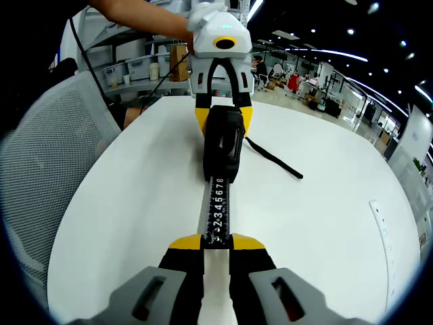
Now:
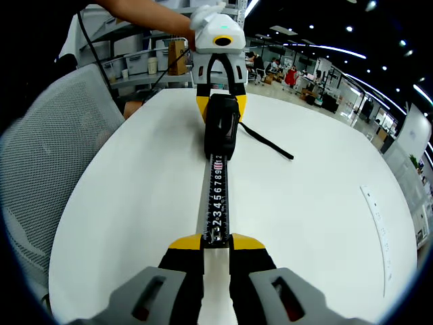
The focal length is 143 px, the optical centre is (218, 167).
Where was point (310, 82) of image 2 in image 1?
[312, 87]
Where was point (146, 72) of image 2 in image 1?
[148, 78]
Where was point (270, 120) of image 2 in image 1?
[275, 130]
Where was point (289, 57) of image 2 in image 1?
[291, 62]
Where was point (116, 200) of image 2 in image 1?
[110, 222]
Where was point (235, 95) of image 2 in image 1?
[240, 107]
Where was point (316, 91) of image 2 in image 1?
[319, 96]
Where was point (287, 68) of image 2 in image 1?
[290, 73]
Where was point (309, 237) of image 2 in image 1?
[315, 263]
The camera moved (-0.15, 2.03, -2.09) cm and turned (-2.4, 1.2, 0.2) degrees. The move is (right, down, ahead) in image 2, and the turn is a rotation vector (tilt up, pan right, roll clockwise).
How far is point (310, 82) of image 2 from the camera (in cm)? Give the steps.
Same point in image 1: (312, 87)
Lens distortion: too large to triangulate
Estimated depth ≈ 336.9 cm
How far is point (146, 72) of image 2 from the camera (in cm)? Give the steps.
Same point in image 1: (148, 78)
Lens distortion: too large to triangulate
Estimated depth ≈ 95.2 cm
